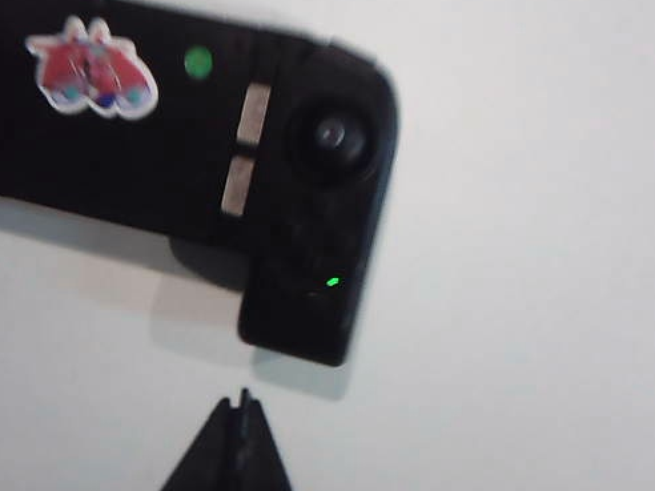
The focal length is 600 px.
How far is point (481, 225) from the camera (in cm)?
22.4
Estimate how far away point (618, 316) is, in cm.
21.9
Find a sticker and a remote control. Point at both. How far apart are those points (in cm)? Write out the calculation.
Sticker: at (89, 68), depth ≈ 20.9 cm
Remote control: at (132, 152), depth ≈ 20.9 cm
Gap in the image plane ≈ 3.2 cm
Depth gap = 20.9 - 20.9 = 0.0 cm
Total distance = √(gap in the image plane² + depth gap²) = √(3.2² + 0.0²) = 3.2 cm
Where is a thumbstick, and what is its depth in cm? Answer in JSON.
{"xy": [333, 135], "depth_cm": 18.8}
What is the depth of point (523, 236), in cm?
22.1
